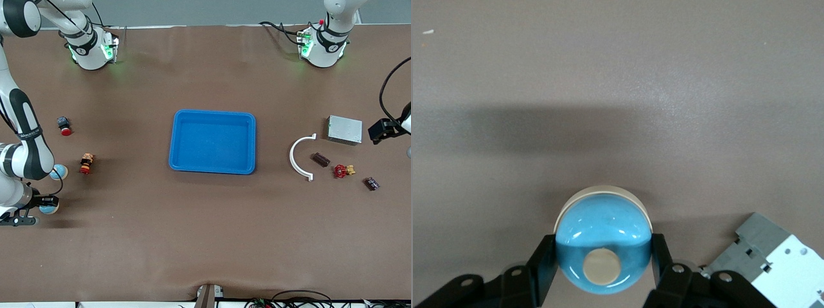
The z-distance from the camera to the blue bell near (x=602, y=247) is 13.2 cm.
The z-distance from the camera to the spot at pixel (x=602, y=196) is 14.8 cm.
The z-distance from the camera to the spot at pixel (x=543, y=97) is 15.3 cm.
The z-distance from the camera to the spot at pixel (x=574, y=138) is 15.7 cm.
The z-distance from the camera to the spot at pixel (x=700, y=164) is 16.3 cm.
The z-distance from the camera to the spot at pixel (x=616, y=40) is 15.0 cm.
